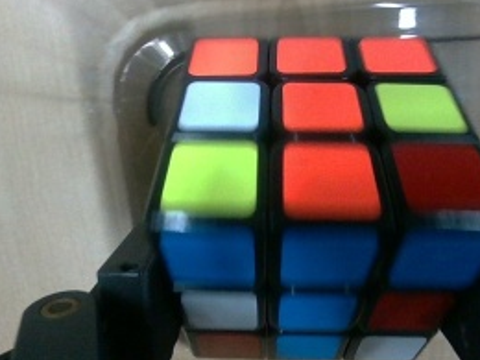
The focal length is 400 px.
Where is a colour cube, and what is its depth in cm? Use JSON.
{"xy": [333, 216], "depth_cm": 6.7}
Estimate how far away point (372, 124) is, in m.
0.079
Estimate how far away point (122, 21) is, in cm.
13.0
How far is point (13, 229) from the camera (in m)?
0.147
